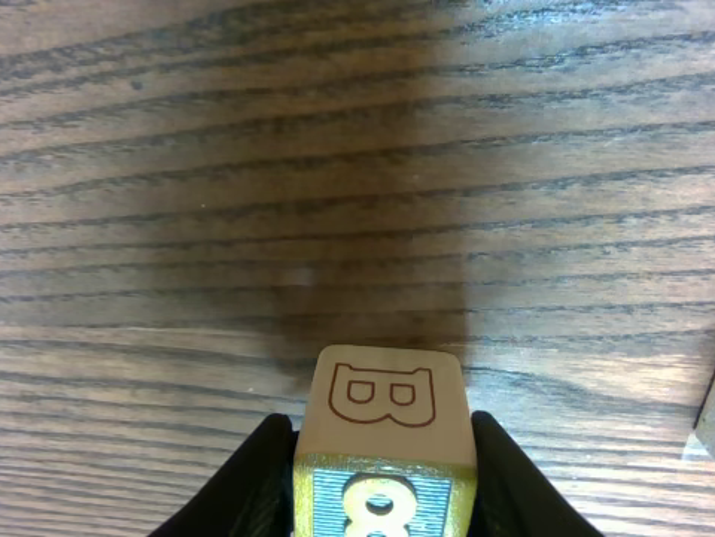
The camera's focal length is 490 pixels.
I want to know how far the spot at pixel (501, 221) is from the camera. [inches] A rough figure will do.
4 inches.
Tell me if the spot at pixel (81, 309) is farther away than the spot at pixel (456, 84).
Yes.
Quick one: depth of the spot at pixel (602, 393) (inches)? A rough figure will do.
4 inches.
